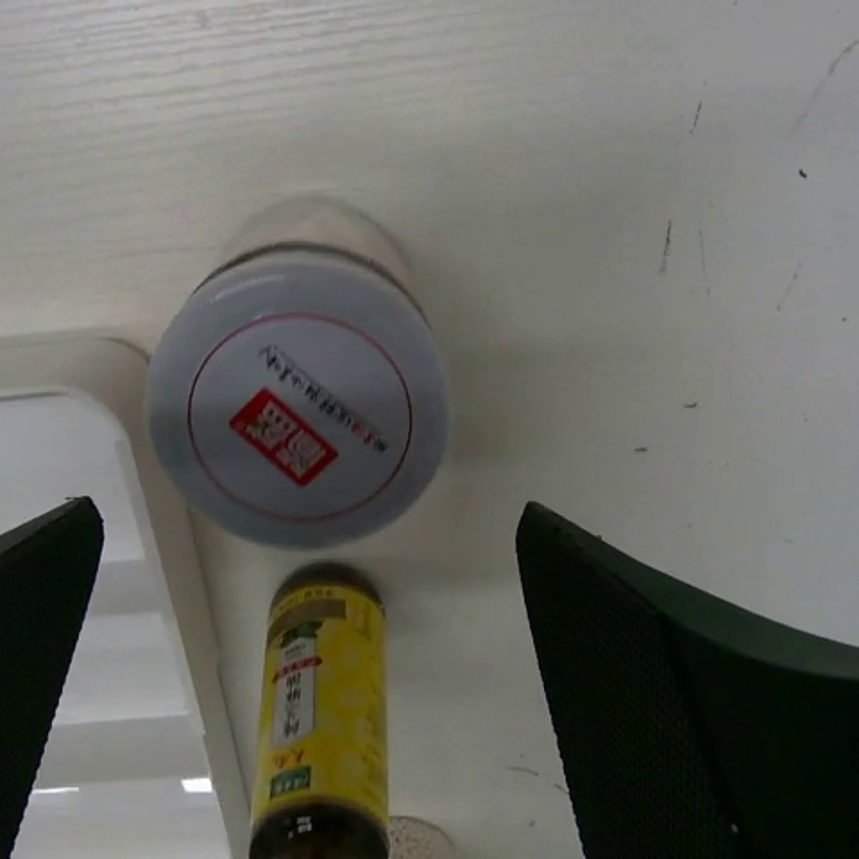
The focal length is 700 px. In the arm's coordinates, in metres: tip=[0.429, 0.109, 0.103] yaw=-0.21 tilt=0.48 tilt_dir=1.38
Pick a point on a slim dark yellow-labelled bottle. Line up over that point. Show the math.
Slim dark yellow-labelled bottle: at (323, 743)
Going straight down, the gripper lands at: (307, 518)
Error right in the picture ≈ 0.003 m
Error up in the picture ≈ -0.077 m
Picture right, in the arm's axes = (cos(yaw), sin(yaw)) = (cos(-0.21), sin(-0.21)) = (0.978, -0.208)
Picture up, in the arm's axes = (-sin(yaw), cos(yaw)) = (0.208, 0.978)
Move = error right * picture right + error up * picture up = 0.003 * (0.978, -0.208) + (-0.077) * (0.208, 0.978) = (-0.013, -0.076) m
Target = tip + move = (0.429, 0.109) + (-0.013, -0.076) = (0.416, 0.033) m
Distance to move = sqrt((-0.013)^2 + (-0.076)^2) = 0.077 m
Lined up before the move (within 0.02 m)? 0.077 >= 0.02, so no
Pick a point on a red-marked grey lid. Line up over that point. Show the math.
Red-marked grey lid: at (297, 392)
Going straight down, the gripper lands at: (307, 518)
Error right in the picture ≈ -0.001 m
Error up in the picture ≈ 0.029 m
Picture right, in the arm's axes = (cos(yaw), sin(yaw)) = (cos(-0.21), sin(-0.21)) = (0.978, -0.208)
Picture up, in the arm's axes = (-sin(yaw), cos(yaw)) = (0.208, 0.978)
Move = error right * picture right + error up * picture up = -0.001 * (0.978, -0.208) + 0.029 * (0.208, 0.978) = (0.005, 0.029) m
Target = tip + move = (0.429, 0.109) + (0.005, 0.029) = (0.434, 0.138) m
Distance to move = sqrt(0.005^2 + 0.029^2) = 0.029 m
Lined up before the move (within 0.02 m)? 0.029 >= 0.02, so no
